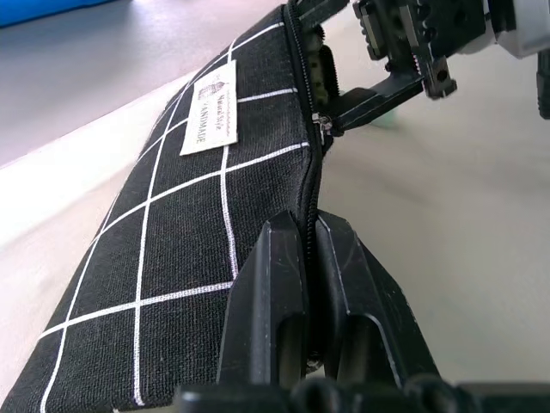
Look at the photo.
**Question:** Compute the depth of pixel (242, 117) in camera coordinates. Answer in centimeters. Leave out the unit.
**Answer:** 13.8

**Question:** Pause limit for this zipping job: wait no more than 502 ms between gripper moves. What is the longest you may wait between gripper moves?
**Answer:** You may wait at most 502 ms between gripper moves.

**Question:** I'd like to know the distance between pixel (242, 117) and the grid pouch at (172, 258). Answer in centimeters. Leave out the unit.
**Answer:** 6.4

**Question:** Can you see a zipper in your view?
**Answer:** Yes, there is a zipper.

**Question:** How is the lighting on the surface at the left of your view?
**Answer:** Bright, with a washed-out patch

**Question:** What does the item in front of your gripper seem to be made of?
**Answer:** It seems to be made of woven fabric.

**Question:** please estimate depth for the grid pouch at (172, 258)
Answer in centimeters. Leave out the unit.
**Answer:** 11.0

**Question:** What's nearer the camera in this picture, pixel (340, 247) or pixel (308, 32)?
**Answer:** pixel (340, 247)

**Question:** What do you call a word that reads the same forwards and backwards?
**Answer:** A palindrome

